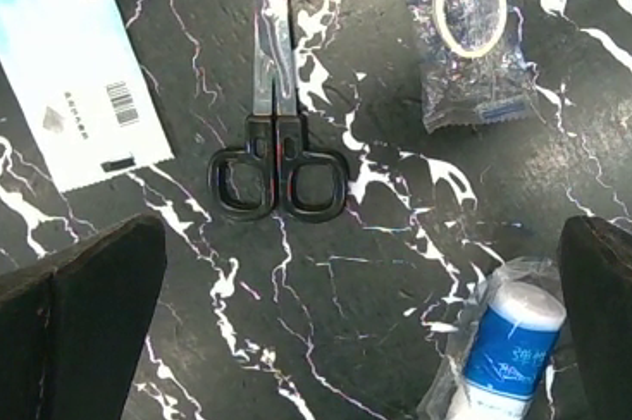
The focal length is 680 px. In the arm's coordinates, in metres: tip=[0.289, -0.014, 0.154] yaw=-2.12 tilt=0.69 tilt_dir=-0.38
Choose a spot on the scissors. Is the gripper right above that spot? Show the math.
Scissors: pixel (276, 152)
Going straight down, the gripper lands at: (415, 122)
Offset right in the image ~ -0.060 m
Offset up in the image ~ -0.013 m
Image right, in the arm's axes = (cos(yaw), sin(yaw)) = (cos(-2.12), sin(-2.12)) = (-0.522, -0.853)
Image up, in the arm's axes = (-sin(yaw), cos(yaw)) = (0.853, -0.522)
Move = offset right * image right + offset up * image up = -0.060 * (-0.522, -0.853) + (-0.013) * (0.853, -0.522) = (0.020, 0.058) m
Target = tip + move = (0.289, -0.014) + (0.020, 0.058) = (0.309, 0.044) m
Distance to move = sqrt(0.020**2 + 0.058**2) = 0.061 m
Lined up (within 0.02 m)? 0.061 >= 0.02, so no
